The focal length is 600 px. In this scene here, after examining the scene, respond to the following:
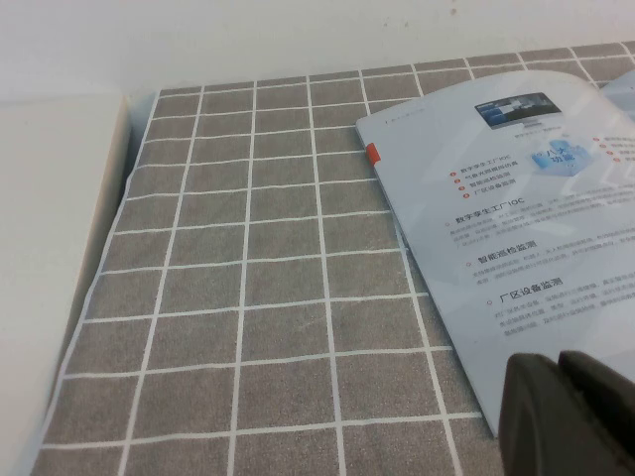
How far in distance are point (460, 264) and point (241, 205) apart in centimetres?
15.9

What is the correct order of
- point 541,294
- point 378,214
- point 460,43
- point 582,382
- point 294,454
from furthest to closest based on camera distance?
1. point 460,43
2. point 378,214
3. point 541,294
4. point 294,454
5. point 582,382

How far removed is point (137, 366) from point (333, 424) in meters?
0.11

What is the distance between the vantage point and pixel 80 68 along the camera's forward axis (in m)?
0.56

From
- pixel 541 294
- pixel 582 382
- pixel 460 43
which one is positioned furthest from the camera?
pixel 460 43

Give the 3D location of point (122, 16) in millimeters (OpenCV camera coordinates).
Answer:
(-168, -203, 532)

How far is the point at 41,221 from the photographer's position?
42.9 centimetres

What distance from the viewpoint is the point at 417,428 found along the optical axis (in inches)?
10.95

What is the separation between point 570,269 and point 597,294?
2.2cm

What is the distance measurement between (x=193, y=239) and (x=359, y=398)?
0.17 m

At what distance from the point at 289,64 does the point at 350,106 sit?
0.09 metres

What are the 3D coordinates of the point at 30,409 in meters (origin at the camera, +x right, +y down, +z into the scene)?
(-0.143, 0.083, 0.306)

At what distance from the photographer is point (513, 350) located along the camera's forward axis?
0.31m

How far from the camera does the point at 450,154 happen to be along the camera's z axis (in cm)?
44.2

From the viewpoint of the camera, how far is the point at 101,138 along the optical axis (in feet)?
1.69

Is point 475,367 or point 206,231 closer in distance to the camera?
point 475,367

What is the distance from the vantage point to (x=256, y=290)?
35.7 cm

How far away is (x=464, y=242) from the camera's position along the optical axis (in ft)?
1.23

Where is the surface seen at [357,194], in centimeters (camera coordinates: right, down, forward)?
(3.1, -3.6, 42.3)

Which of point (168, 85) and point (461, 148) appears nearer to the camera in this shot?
point (461, 148)

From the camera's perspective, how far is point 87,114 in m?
0.55

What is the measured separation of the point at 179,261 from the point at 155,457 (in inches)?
5.41

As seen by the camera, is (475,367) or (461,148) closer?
(475,367)
